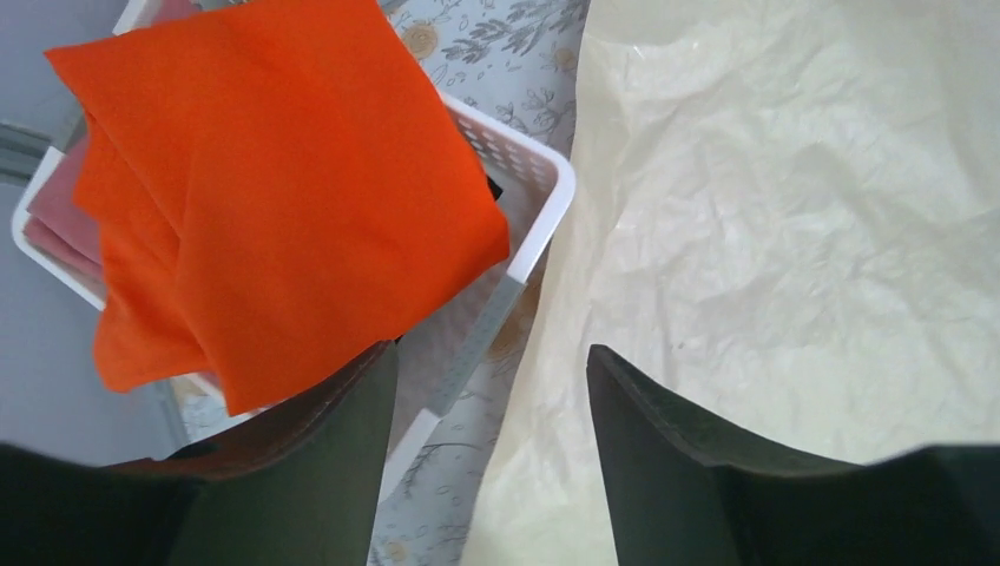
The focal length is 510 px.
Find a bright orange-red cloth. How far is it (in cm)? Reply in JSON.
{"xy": [270, 177], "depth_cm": 25.2}
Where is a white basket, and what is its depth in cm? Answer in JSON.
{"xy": [537, 158], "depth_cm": 25.9}
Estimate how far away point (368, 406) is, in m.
0.115
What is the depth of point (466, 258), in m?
0.272
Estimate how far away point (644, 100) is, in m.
0.327
